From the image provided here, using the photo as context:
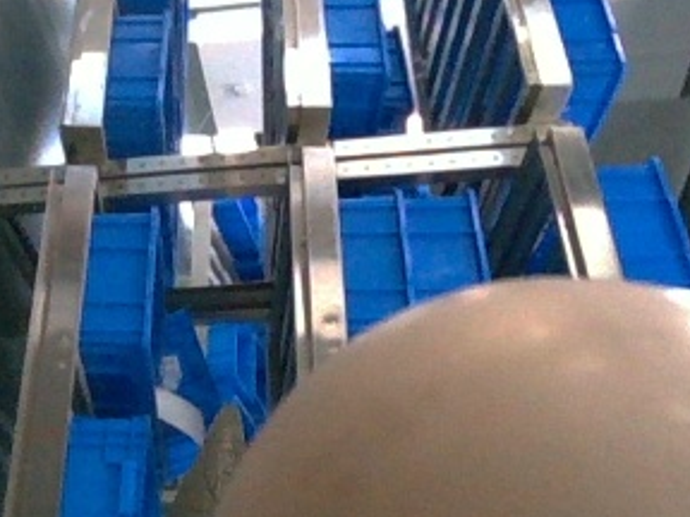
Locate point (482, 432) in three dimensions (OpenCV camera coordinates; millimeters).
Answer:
(11, 14, 81)

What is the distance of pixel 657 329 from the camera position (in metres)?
0.085

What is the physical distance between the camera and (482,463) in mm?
80

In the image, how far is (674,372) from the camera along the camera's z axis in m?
0.082

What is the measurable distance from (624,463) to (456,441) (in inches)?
0.50

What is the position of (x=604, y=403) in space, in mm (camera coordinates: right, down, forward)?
(21, 12, 81)

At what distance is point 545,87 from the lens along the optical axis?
7.494 feet

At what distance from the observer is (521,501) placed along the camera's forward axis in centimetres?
7.8

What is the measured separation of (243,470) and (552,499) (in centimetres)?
2.9

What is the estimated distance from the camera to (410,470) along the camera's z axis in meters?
0.080

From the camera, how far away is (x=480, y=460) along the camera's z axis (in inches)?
3.14

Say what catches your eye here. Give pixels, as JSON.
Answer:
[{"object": "steel rack", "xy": [288, 113]}]

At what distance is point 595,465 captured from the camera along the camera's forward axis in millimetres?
79
